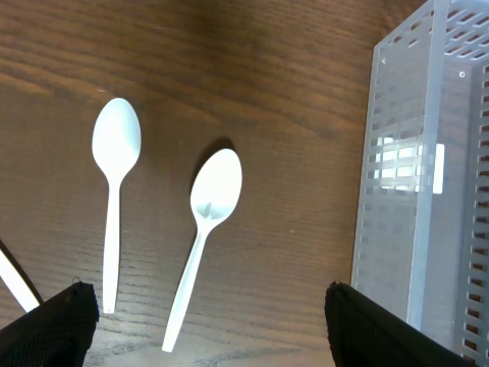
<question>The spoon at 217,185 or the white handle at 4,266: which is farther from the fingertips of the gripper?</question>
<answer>the white handle</answer>
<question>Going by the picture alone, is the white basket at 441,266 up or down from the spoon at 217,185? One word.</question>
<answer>down</answer>
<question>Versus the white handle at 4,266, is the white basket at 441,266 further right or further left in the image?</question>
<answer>right</answer>
